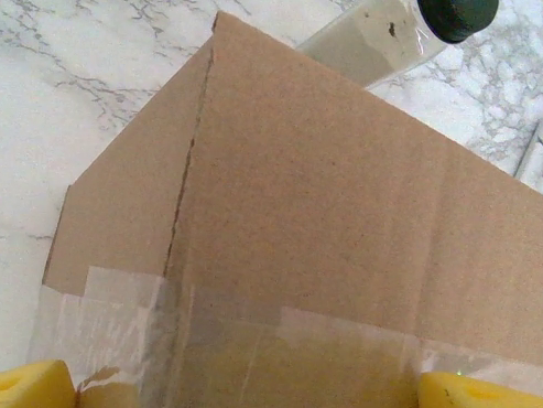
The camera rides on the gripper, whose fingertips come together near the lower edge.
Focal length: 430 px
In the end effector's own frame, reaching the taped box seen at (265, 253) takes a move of 0 cm right, 4 cm up and 1 cm back.
